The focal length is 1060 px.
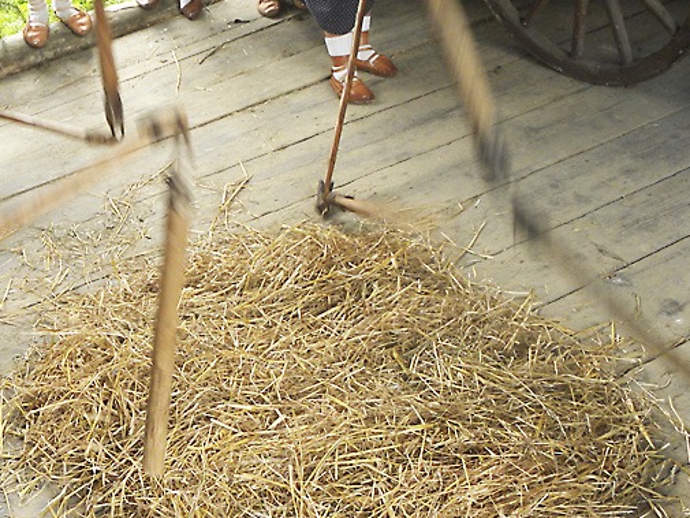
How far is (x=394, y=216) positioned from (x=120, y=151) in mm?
1436

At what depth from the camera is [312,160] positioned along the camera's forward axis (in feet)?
12.3

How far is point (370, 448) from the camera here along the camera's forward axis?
7.99ft

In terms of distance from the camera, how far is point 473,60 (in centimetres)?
212

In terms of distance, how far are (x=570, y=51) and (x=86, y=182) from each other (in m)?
2.59

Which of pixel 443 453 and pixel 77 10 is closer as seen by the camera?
pixel 443 453

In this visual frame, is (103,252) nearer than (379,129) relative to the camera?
Yes

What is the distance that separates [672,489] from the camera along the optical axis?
7.89 ft

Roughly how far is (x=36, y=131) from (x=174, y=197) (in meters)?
2.50

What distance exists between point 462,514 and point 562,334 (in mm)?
738

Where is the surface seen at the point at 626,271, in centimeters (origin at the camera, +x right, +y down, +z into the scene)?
(79, 4, 312)

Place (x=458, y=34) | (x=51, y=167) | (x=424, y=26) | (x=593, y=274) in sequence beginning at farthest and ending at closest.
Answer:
(x=424, y=26) → (x=51, y=167) → (x=593, y=274) → (x=458, y=34)

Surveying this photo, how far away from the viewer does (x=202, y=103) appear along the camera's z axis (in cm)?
417

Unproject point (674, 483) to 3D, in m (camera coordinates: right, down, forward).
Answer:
(0.73, 0.50, 2.42)

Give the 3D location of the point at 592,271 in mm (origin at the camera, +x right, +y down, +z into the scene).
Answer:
(701, 40, 3127)

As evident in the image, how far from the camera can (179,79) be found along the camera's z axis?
171 inches

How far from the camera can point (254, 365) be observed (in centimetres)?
270

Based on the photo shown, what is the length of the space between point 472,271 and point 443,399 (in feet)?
2.21

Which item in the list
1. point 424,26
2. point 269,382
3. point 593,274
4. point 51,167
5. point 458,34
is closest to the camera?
point 458,34

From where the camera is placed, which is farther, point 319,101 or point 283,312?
point 319,101

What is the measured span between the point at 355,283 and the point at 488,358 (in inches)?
18.8

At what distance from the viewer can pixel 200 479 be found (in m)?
2.35

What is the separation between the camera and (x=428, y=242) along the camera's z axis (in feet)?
10.7
